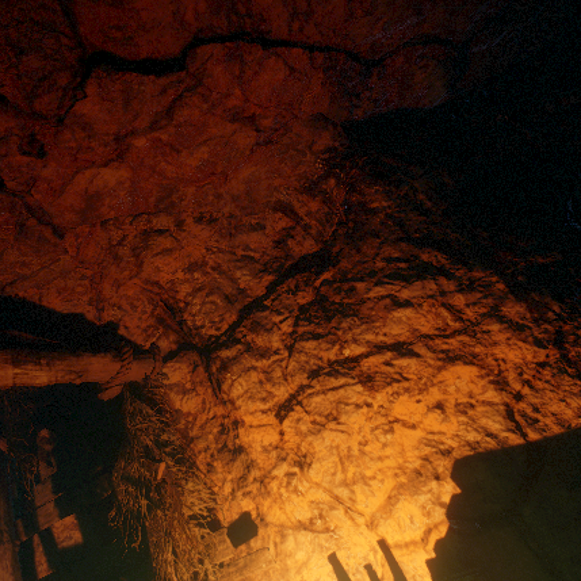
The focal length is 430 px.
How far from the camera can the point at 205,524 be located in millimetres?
4222

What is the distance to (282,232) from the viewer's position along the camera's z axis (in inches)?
177

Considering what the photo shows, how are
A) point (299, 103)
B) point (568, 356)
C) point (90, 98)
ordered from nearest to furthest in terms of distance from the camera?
point (90, 98), point (299, 103), point (568, 356)

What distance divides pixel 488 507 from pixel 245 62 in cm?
389

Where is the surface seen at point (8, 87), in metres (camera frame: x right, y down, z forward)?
(-1.46, -1.06, 2.04)

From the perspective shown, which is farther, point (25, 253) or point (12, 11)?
point (25, 253)

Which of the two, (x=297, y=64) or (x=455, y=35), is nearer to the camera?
(x=297, y=64)

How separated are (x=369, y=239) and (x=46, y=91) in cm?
287

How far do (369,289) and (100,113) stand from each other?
272 centimetres

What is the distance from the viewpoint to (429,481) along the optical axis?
13.3 ft

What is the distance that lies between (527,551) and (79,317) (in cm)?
424

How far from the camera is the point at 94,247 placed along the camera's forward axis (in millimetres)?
3519

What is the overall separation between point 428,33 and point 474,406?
2985 mm

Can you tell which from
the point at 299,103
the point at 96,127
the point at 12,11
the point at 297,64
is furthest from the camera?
the point at 299,103

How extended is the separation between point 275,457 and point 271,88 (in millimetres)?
3317

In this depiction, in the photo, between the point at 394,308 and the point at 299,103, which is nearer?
the point at 299,103

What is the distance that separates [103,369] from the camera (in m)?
3.98

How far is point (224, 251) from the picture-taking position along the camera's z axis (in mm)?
4298

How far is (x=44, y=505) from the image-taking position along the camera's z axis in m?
5.21

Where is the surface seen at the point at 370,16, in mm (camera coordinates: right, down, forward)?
(524, -1814, 2790)

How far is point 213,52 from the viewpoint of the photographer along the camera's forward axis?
236 centimetres

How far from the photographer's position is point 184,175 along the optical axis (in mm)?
3316

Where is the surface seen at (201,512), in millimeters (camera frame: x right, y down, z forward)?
(-866, 2087, 4233)
